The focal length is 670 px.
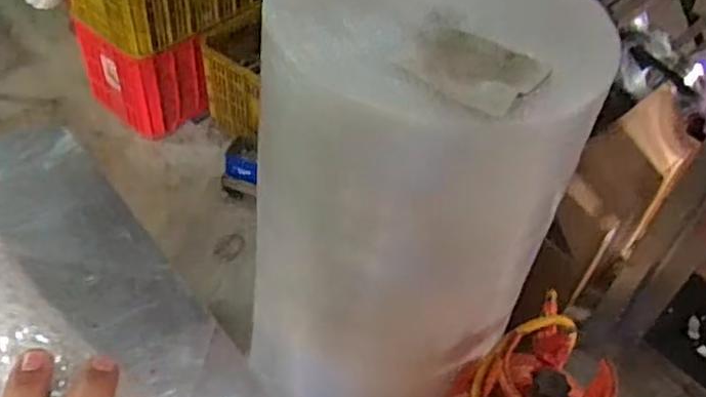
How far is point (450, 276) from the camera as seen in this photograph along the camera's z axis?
3.790 feet

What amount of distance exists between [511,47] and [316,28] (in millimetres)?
276

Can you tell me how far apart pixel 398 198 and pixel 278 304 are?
42.6 centimetres

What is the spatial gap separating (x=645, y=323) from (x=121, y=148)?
5.577 ft

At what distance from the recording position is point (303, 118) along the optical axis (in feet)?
3.27

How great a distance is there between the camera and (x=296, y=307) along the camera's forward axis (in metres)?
1.34

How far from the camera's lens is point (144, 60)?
2.06 metres

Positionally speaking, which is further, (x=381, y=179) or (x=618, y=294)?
(x=618, y=294)

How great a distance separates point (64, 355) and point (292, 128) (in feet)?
2.25

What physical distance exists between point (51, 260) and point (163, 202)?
1286 millimetres

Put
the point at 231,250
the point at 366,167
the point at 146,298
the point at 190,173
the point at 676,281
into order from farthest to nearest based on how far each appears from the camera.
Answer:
the point at 190,173
the point at 231,250
the point at 676,281
the point at 366,167
the point at 146,298

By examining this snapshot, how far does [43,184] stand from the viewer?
1.13m

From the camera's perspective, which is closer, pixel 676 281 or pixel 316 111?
pixel 316 111

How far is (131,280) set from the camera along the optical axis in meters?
0.96

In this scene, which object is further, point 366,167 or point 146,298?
point 366,167

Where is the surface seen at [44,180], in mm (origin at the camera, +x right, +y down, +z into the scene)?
(-522, -31, 1143)

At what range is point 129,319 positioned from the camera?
892 mm

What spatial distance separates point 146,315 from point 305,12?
1.569 feet

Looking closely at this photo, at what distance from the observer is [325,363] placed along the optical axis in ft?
4.58

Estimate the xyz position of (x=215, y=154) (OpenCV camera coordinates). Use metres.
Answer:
(-0.455, -0.145, 2.233)

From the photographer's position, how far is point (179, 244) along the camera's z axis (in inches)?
89.66

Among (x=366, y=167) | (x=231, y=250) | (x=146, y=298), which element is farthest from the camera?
(x=231, y=250)

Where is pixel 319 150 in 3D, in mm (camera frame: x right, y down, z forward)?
(-52, -74, 1034)
